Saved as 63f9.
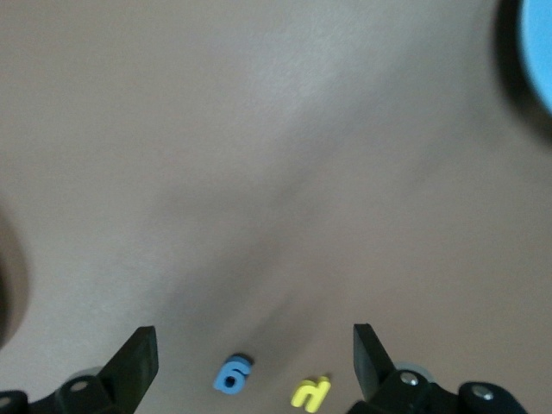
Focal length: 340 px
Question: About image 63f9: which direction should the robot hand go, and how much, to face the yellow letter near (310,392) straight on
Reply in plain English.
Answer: About 4.1 centimeters to the right and 11.6 centimeters down.

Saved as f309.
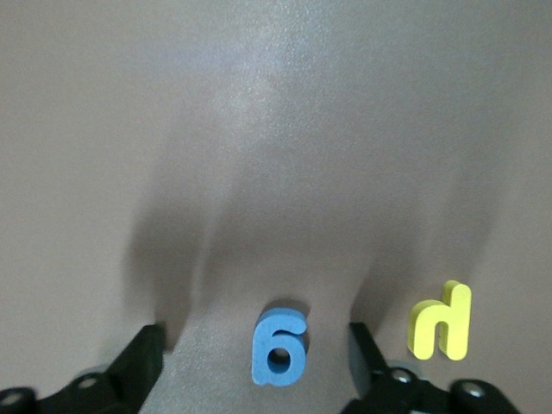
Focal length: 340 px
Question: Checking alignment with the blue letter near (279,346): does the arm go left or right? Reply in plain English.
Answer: Hmm, right.

